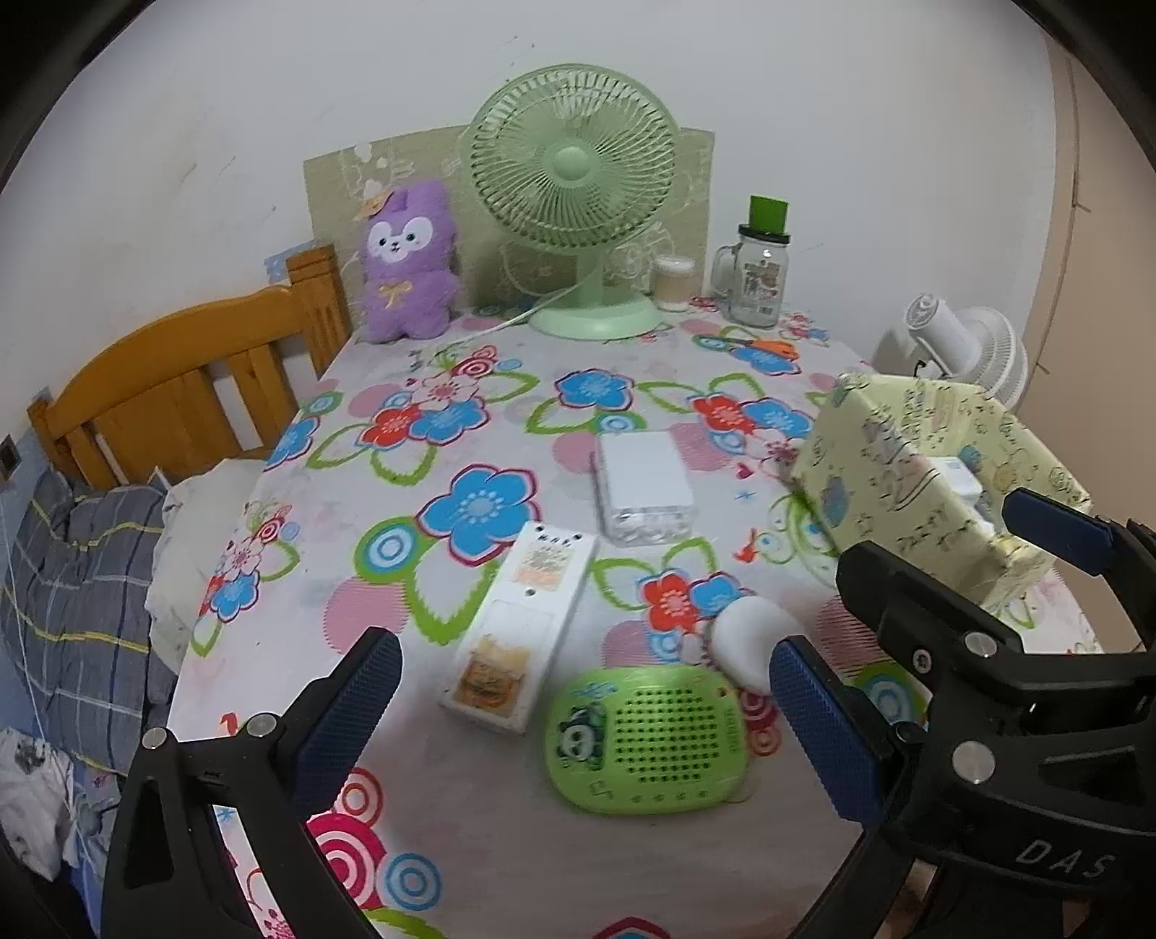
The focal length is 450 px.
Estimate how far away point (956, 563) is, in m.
0.154
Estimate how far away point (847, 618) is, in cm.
22.6
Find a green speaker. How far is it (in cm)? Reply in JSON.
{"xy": [644, 737], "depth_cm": 17.8}
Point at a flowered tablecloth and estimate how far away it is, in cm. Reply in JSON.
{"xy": [506, 405], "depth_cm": 39.1}
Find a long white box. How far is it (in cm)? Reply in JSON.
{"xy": [521, 625], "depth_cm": 20.8}
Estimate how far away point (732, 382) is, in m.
0.428
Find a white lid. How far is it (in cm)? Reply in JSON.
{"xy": [644, 485], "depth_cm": 26.9}
